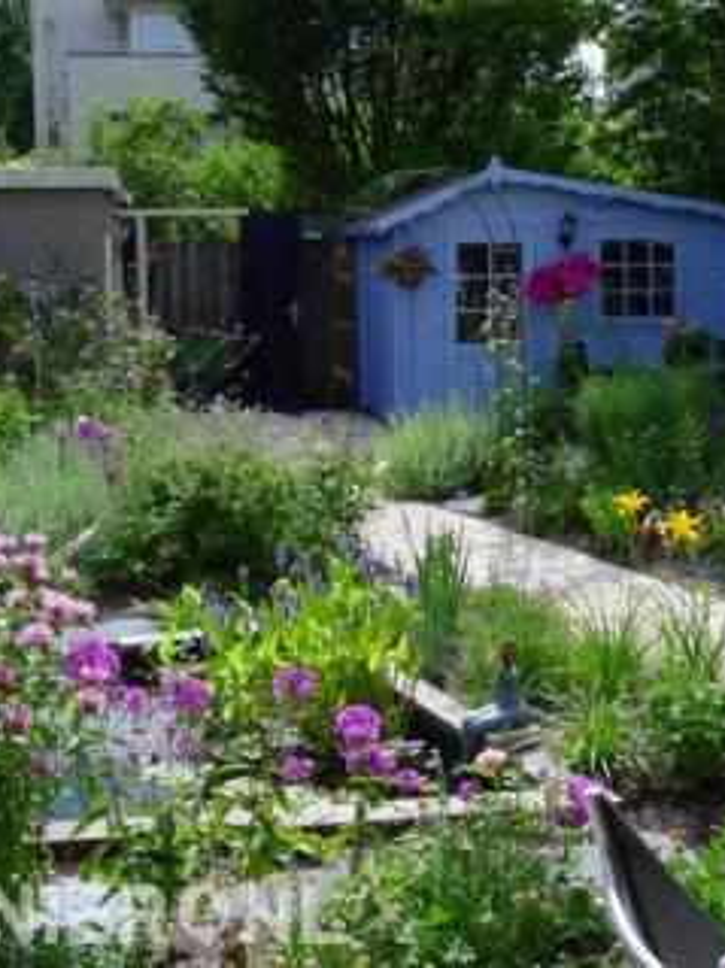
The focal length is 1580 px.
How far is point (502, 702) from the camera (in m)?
4.699
